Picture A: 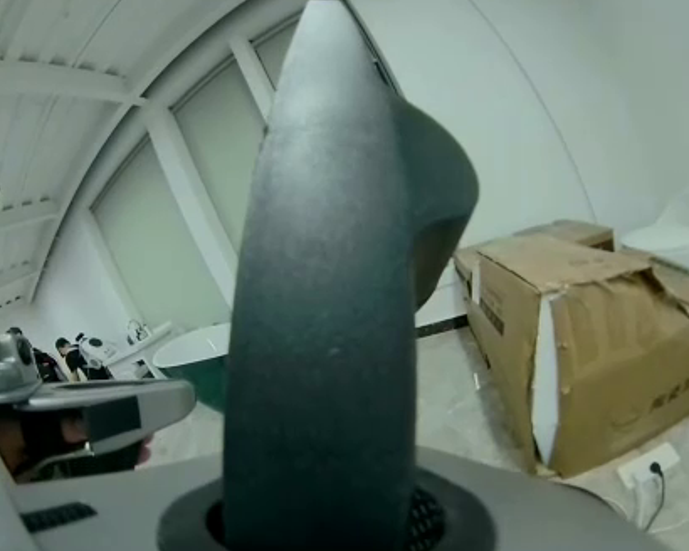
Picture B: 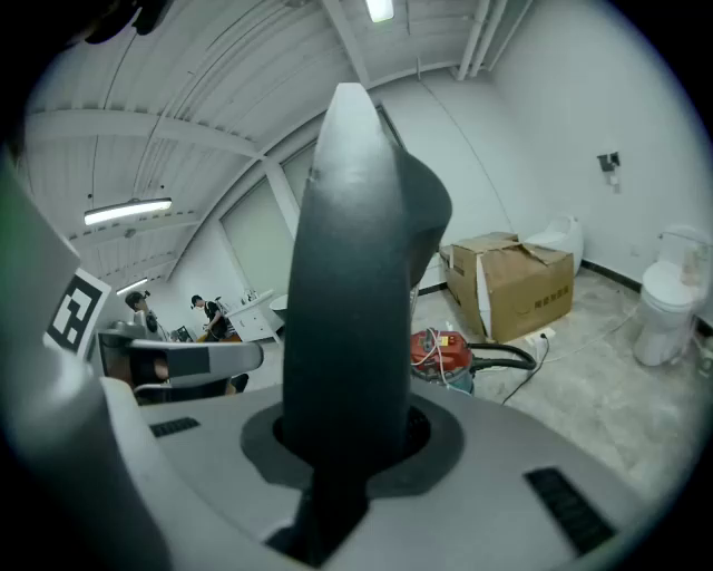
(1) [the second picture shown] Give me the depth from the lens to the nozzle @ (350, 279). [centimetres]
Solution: 5.2 cm
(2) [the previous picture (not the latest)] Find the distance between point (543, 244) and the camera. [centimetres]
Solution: 70.5 cm
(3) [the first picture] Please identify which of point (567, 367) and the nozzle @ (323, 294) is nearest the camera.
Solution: The nozzle @ (323, 294)
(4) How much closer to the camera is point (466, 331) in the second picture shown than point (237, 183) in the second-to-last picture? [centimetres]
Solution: 65.7 cm
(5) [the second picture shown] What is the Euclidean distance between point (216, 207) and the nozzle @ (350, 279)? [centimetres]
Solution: 386.8 cm
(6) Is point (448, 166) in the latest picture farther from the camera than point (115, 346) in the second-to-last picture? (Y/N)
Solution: N
